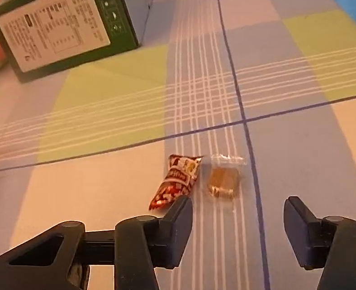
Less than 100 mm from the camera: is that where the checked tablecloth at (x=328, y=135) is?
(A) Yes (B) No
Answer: (B) No
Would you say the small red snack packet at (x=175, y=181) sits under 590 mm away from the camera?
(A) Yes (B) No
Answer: (A) Yes
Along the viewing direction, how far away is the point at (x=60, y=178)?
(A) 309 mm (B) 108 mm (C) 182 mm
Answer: (A) 309 mm
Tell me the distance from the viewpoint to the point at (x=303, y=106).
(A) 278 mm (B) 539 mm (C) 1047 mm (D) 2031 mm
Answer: (A) 278 mm
